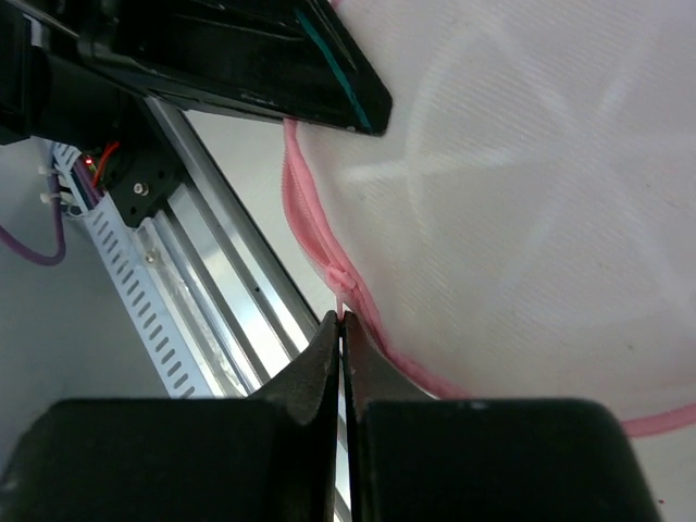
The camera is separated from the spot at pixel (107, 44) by 11.4 cm.
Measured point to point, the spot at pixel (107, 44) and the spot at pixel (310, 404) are 11.0 cm apart.
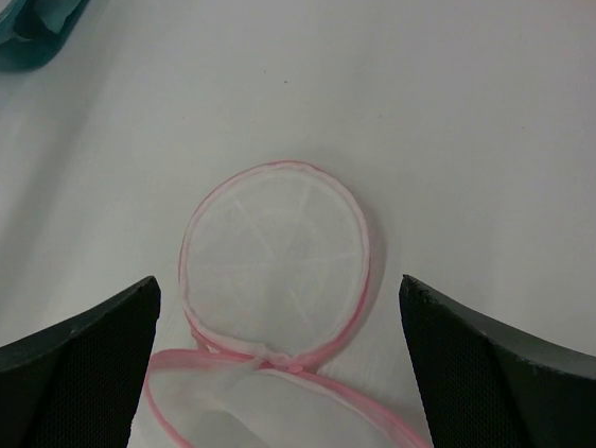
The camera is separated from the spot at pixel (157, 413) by 22.3 cm.
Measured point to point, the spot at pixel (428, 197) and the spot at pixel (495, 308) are 9.1 cm apart.
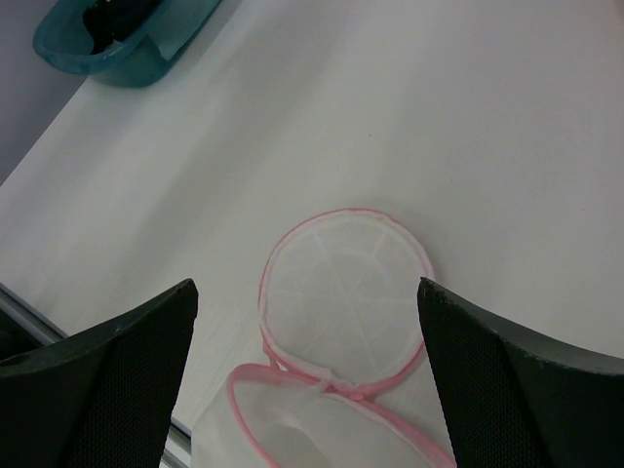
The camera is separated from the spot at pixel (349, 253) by 36.3 cm.
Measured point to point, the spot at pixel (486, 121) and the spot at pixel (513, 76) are 6.2 cm apart.
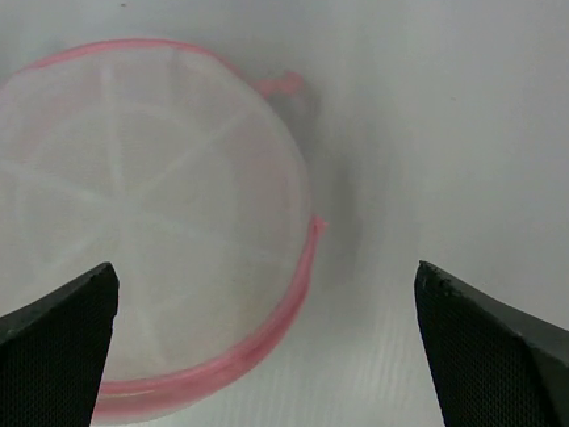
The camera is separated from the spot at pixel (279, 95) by 30.8 cm.
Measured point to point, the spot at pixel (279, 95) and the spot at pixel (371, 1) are 8.1 cm apart.
